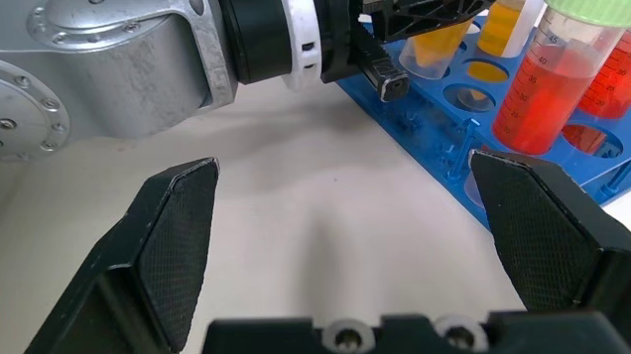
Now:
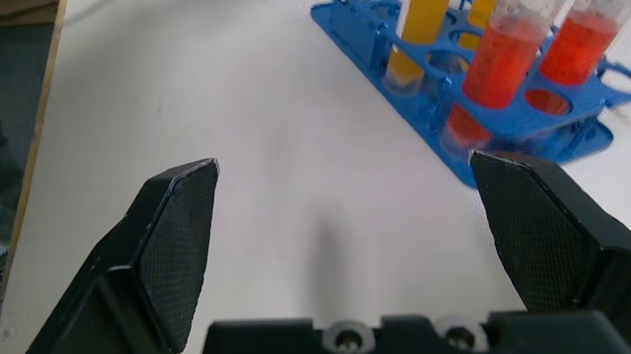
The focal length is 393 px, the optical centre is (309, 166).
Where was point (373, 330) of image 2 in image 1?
on the gripper
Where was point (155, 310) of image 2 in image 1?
on the gripper
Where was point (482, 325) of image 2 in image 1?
on the gripper
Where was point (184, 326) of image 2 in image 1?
on the gripper
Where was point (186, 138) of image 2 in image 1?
hidden
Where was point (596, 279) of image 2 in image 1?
on the gripper
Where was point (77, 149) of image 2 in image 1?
[58, 187]
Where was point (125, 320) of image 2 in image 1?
on the gripper
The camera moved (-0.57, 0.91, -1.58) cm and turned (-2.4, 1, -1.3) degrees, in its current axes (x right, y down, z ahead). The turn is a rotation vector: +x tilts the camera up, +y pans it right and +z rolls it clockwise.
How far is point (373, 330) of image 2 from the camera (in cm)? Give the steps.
Same point in image 1: it moves with the camera, so can't triangulate
Depth ≈ 5.3 cm
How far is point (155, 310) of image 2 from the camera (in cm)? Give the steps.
Same point in image 1: it moves with the camera, so can't triangulate
Depth ≈ 6.5 cm
